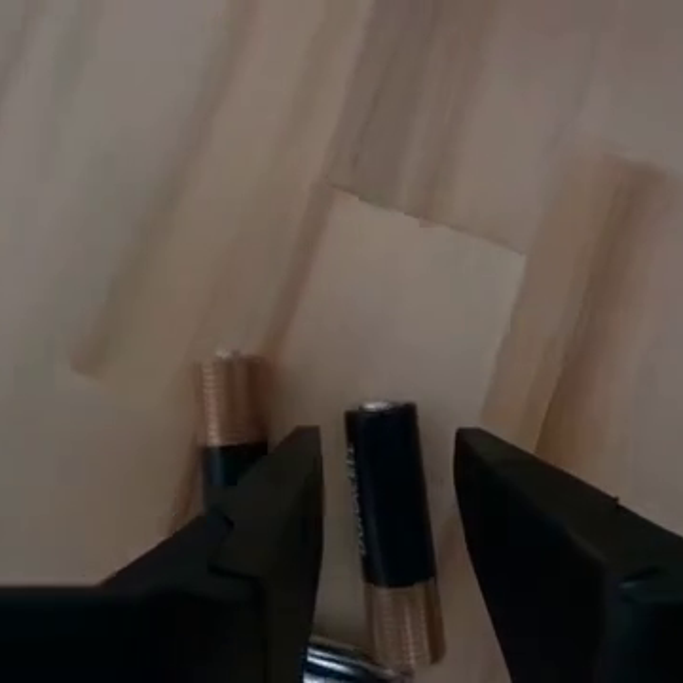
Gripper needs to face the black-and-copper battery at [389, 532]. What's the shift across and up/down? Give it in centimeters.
0.1 cm right, then 1.5 cm down
